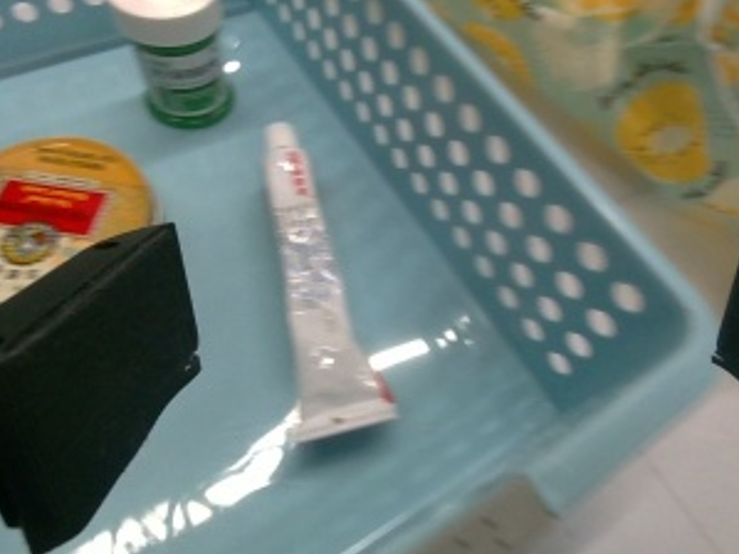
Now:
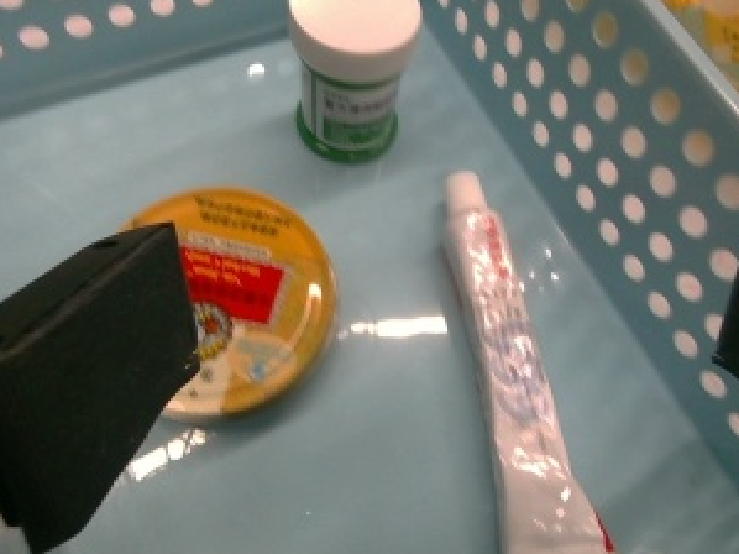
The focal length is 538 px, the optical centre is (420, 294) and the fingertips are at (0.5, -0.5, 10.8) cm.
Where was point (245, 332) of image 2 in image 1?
[71, 242]
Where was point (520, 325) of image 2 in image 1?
[314, 229]
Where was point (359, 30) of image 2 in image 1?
[164, 3]
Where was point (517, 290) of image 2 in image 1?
[315, 204]
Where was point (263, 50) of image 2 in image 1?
[117, 52]
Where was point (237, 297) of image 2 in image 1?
[65, 216]
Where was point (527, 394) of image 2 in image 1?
[317, 281]
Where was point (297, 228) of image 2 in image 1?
[123, 164]
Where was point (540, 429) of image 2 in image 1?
[327, 307]
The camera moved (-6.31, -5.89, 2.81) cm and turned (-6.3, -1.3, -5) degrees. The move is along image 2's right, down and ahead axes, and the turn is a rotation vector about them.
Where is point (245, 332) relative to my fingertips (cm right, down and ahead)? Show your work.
Same point in image 1: (71, 242)
Lens distortion: small
With the camera's turn undone = (71, 242) rotated by (6.3, 1.3, 5) degrees = (90, 153)
Parallax in y = 153 - 332 = -179 px
Pixels from centre = 153 - 294 = -141 px
Depth = (focal length * move down - pixels from centre * move ahead) / parallax = (538 * (-5.89) - (-141) * 2.81) / (-179) = (-3168.82 - (-396.21)) / (-179) = -2772.61 / (-179) = 15.5 cm
Right of the camera = (x - centre x) * depth / focal length = (245 - 420) * 15.5 / 538 = -5.0 cm
Down from the camera = (y - centre y) * depth / focal length = (332 - 294) * 15.5 / 538 = 1.1 cm
Offset = (right, down, depth) - fingertips = (-5.0, 1.1, 15.5) - (0.5, -0.5, 10.8) = (-5.5, 1.6, 4.7) cm
If I closed now, would that point be between the fingertips? no
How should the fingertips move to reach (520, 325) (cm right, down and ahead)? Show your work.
Same point in image 1: (314, 229)
Lens distortion: small
With the camera's turn undone = (314, 229) rotated by (6.3, 1.3, 5) degrees = (333, 160)
Parallax in x = 333 - 520 = -187 px
Pixels from centre = 333 - 420 = -87 px
Depth = (focal length * move right - pixels from centre * move ahead) / parallax = (538 * (-6.31) - (-87) * 2.81) / (-187) = (-3394.78 - (-244.47)) / (-187) = -3150.31 / (-187) = 16.8 cm
Right of the camera = (x - centre x) * depth / focal length = (520 - 420) * 16.8 / 538 = 3.1 cm
Down from the camera = (y - centre y) * depth / focal length = (325 - 294) * 16.8 / 538 = 1.0 cm
Offset = (right, down, depth) - fingertips = (3.1, 1.0, 16.8) - (0.5, -0.5, 10.8) = (2.6, 1.5, 6.0) cm
If I closed now, would that point be between the fingertips? no
